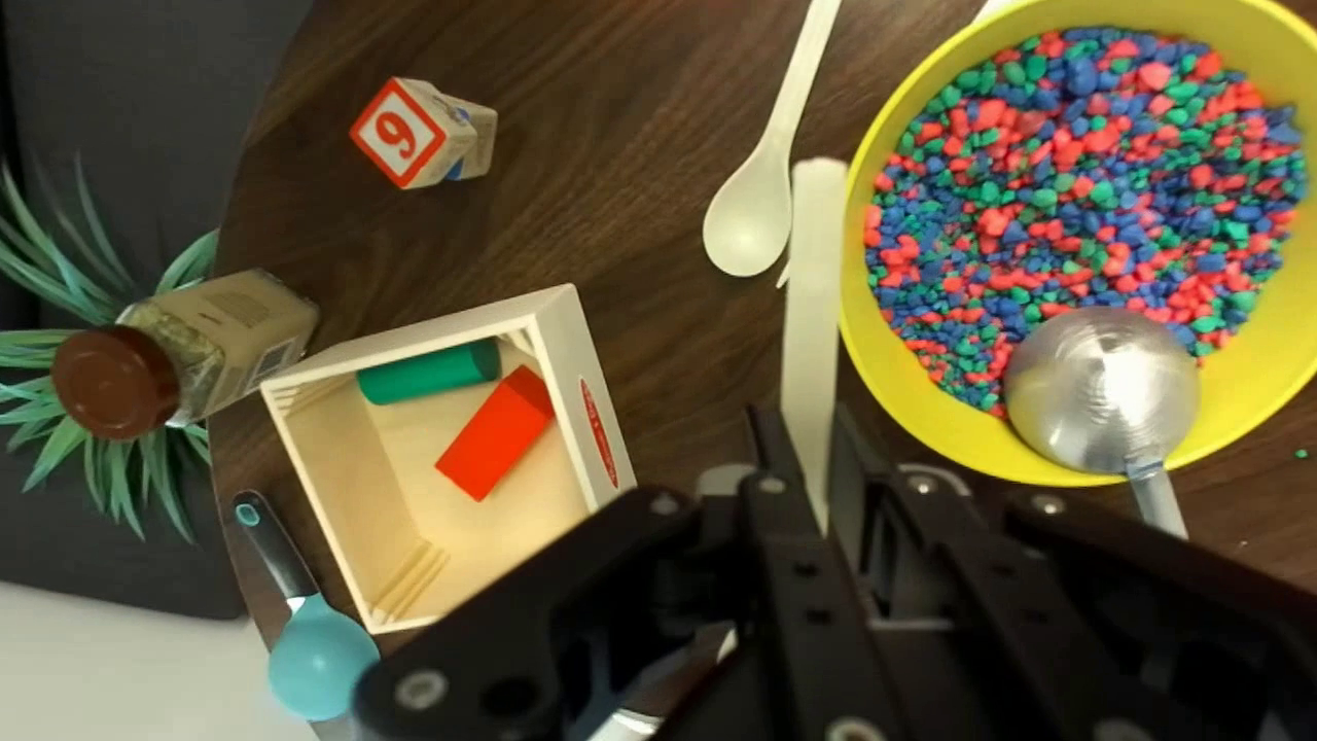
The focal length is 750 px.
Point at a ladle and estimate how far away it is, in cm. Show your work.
Position in the image: (1101, 391)
Edges: (1082, 471), (1170, 333)
Size in the image = √((1170 − 1082)² + (471 − 333)²) = 164 px
Physical size ≈ 5.9 cm
Distance from the camera = focal length × physical size ÷ size in the image = 750 × 5.9 ÷ 164 = 27.0 cm
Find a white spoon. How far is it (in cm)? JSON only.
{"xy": [813, 310], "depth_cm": 16.1}
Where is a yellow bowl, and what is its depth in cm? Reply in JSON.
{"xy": [952, 422], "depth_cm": 30.0}
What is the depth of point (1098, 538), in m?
0.111
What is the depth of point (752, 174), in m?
0.323
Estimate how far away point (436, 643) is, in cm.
9.0
